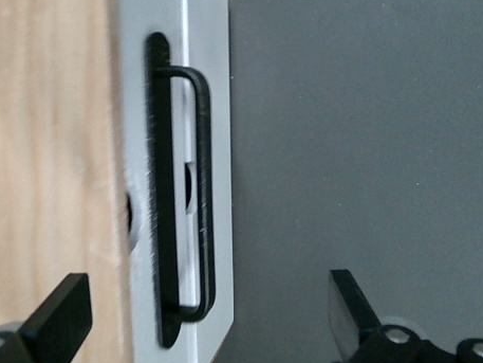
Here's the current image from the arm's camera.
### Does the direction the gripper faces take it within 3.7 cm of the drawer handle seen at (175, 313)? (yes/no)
No.

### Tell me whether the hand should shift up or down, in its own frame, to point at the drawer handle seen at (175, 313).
Down.

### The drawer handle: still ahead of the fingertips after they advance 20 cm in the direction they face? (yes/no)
No.

